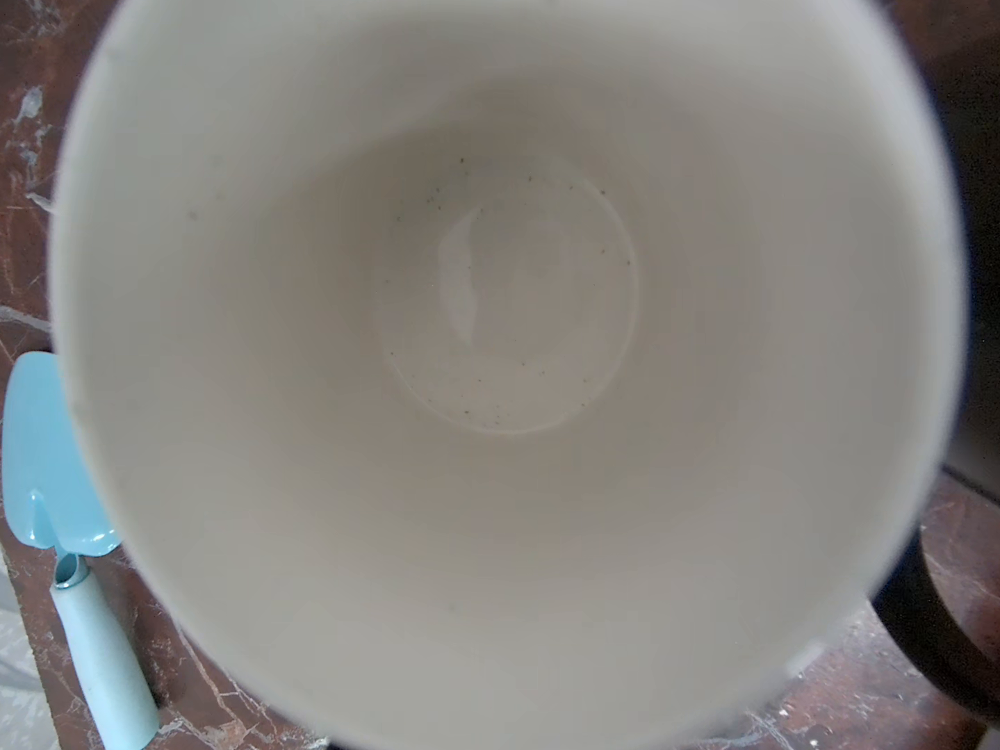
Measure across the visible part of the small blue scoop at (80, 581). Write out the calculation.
Actual span ≈ 19.2 cm
Endpoints: (9, 379), (140, 749)
Apparent span = √((140 − 9)² + (749 − 379)²) = 393 px
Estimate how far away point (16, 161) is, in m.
0.186
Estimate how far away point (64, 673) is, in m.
0.282
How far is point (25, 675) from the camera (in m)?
0.340
